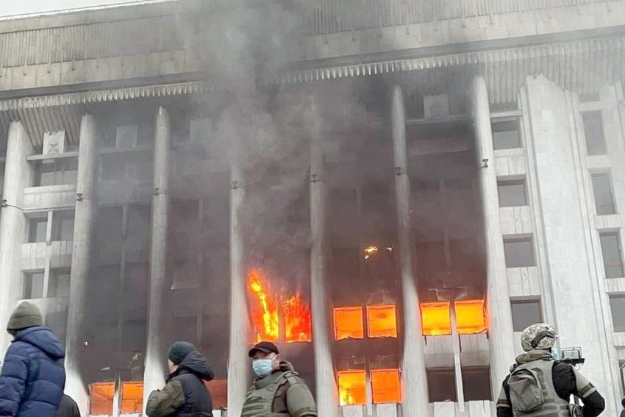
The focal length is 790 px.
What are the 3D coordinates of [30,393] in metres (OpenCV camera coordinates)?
(-1.84, 1.21, 5.04)

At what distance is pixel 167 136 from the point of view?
3347cm

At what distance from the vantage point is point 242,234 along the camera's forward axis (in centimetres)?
3163

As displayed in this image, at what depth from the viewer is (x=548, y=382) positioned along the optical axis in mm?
6118

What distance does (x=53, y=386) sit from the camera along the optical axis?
203 inches

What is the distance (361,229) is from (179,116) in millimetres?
9456

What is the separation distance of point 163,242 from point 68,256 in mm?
4823

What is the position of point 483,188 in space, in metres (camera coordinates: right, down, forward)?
(6.67, -0.77, 31.37)

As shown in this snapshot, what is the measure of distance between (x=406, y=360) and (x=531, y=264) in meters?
6.31

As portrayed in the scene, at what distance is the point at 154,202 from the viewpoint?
32.3m

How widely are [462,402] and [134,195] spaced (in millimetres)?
15842

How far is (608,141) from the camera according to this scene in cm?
3218

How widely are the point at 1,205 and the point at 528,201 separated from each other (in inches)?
874

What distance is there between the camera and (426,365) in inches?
1189

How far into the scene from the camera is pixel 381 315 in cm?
3144

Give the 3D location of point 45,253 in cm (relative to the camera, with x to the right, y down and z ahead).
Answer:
(-1158, 194, 3358)

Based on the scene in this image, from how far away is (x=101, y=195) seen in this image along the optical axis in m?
33.9

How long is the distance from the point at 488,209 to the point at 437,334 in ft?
17.1
